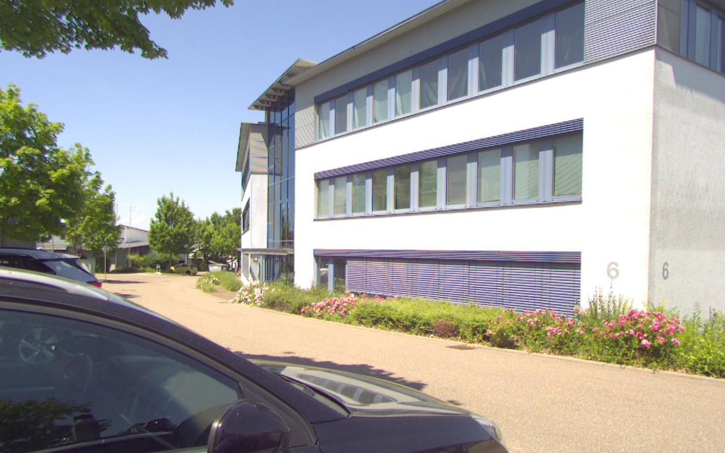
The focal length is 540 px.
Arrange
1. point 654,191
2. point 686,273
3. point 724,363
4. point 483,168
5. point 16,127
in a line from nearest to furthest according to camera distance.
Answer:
point 724,363 → point 654,191 → point 686,273 → point 483,168 → point 16,127

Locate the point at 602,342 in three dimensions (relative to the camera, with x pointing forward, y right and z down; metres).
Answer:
(9.92, 4.21, 1.98)

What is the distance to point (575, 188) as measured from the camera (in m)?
14.6

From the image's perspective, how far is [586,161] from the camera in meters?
13.9

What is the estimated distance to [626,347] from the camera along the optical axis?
9350 millimetres

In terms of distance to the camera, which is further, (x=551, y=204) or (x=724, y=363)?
(x=551, y=204)

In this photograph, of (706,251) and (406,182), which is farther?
(406,182)

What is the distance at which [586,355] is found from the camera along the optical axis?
9.84 meters

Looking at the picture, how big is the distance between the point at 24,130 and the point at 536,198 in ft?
66.6

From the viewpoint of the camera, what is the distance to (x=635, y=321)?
939cm

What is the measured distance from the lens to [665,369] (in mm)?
8715

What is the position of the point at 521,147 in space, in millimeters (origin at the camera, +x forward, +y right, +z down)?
(15762, 4381, -2085)

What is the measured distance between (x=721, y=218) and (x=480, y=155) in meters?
6.29

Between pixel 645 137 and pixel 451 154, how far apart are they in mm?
5960

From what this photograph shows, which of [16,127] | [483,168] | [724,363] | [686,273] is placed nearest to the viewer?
[724,363]

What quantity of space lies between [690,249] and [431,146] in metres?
7.78

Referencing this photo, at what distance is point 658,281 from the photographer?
42.2ft

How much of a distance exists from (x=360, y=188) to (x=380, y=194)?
883mm

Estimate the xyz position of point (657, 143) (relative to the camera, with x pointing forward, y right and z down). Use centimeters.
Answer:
(1287, 649, -175)

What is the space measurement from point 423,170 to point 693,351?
10.8 metres

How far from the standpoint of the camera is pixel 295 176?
81.5 feet

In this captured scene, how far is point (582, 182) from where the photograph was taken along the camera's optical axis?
14387mm

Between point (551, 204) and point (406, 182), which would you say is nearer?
point (551, 204)
